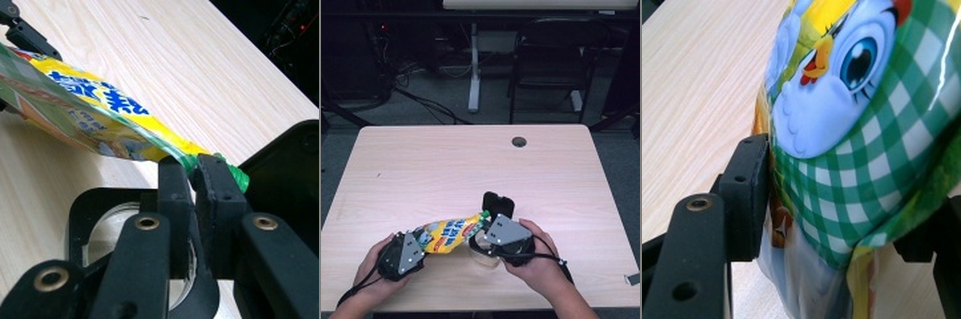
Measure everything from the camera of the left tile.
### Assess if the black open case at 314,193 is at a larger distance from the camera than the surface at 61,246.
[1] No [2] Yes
1

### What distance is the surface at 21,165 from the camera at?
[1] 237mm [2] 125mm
1

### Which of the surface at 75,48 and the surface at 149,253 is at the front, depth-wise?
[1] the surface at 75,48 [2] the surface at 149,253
2

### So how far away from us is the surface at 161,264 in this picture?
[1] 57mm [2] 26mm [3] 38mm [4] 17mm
1

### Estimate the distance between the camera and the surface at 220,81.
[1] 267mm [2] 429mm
2

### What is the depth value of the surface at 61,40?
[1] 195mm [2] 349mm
2

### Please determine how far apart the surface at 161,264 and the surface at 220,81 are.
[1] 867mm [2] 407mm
2

